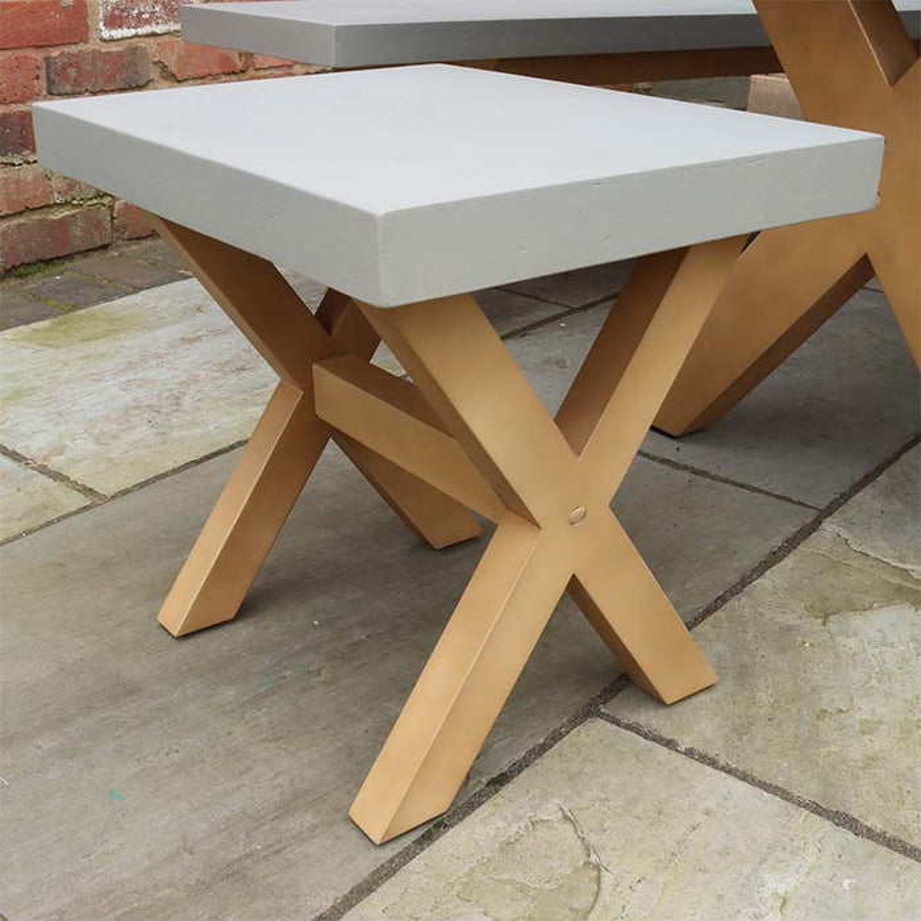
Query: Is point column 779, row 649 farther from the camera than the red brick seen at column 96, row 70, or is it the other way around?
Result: The red brick seen at column 96, row 70.
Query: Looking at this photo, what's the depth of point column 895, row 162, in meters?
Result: Approximately 2.288 m.
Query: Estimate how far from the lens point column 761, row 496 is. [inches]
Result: Approximately 98.2 in.
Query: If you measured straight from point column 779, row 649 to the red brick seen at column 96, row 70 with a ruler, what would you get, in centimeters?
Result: Approximately 206.2 cm.
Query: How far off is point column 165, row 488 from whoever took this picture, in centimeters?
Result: Approximately 252.1 cm.
